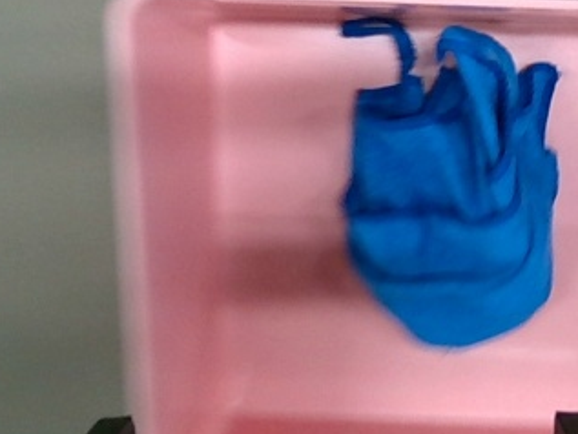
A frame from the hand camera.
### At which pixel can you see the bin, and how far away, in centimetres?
(154, 278), 30.2 centimeters

